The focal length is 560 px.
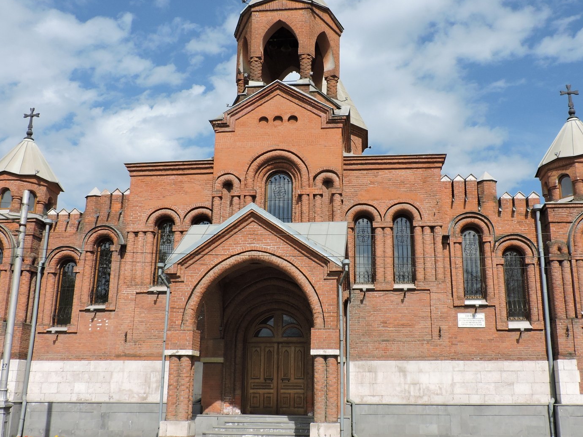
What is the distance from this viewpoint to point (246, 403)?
736 inches

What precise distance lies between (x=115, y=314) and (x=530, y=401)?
46.2 ft

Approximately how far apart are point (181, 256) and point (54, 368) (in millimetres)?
7486

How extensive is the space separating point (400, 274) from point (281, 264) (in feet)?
17.0

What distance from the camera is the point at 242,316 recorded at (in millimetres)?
19179

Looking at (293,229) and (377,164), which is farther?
(377,164)

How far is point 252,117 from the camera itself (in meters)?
20.7

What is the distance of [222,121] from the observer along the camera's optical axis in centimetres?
2068

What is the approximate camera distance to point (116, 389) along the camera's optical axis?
19122 millimetres

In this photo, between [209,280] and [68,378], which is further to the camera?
[68,378]

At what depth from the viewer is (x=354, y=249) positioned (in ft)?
63.1

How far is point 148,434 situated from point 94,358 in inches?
129

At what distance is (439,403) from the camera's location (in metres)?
17.3

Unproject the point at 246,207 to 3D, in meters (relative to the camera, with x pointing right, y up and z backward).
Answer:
(-1.29, 0.31, -16.07)

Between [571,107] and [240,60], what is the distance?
1381 centimetres

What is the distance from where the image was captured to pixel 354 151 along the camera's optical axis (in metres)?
27.1

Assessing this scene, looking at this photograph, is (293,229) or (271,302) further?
(271,302)

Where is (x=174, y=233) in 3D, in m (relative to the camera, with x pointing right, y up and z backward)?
(-4.21, -0.55, -20.36)

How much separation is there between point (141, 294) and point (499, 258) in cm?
1233

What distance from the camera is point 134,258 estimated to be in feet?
66.3

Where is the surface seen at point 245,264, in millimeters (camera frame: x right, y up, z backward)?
(-1326, -1307, -16118)
